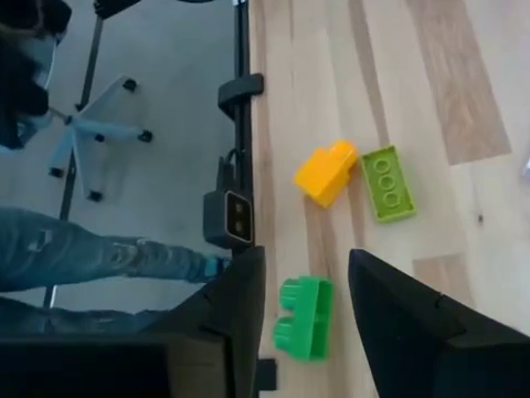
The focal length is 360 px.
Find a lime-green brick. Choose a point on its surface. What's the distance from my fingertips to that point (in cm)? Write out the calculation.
Where the fingertips would meet: at (308, 261), depth ≈ 10.9 cm
Lime-green brick: at (390, 184), depth ≈ 30.8 cm
Ahead = object depth − fingertip depth = 30.8 − 10.9 = 19.9 cm
Right of the fingertips ≈ 9.0 cm
Down from the fingertips ≈ -3.3 cm
Total distance = √(ahead² + right² + down²) = √(19.9² + 9.0² + (-3.3)²) = 22.1 cm
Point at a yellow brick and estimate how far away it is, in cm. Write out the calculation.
Position in the image: (326, 174)
Edge pixels: (307, 196), (350, 143)
Span in the image = √((350 − 307)² + (196 − 143)²) = 68 px
Physical span ≈ 6.2 cm
Distance from the camera = focal length × physical span ÷ span in the image = 360 × 6.2 ÷ 68 = 32.8 cm
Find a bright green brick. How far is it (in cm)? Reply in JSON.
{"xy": [304, 316], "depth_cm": 28.1}
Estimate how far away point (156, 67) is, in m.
1.916
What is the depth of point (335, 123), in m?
0.361
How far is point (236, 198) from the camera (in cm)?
33.8
